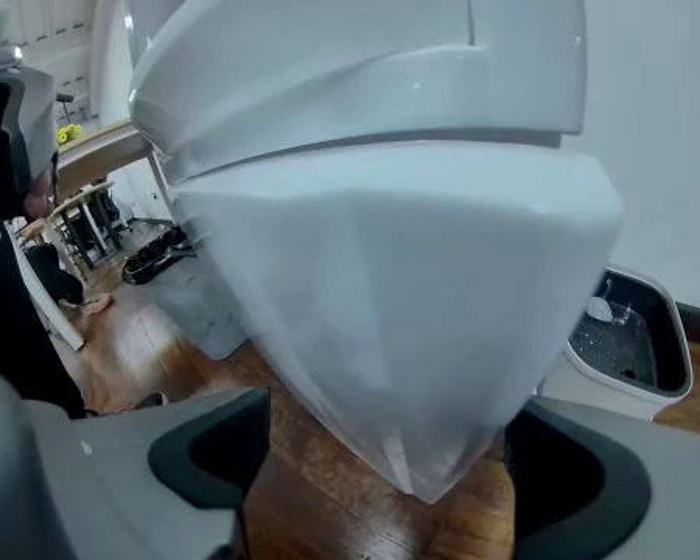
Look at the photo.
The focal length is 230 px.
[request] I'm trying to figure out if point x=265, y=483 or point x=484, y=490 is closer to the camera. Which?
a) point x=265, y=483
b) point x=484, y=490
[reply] b
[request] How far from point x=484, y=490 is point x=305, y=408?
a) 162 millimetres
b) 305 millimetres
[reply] b
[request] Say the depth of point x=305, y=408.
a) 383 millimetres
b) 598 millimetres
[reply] a
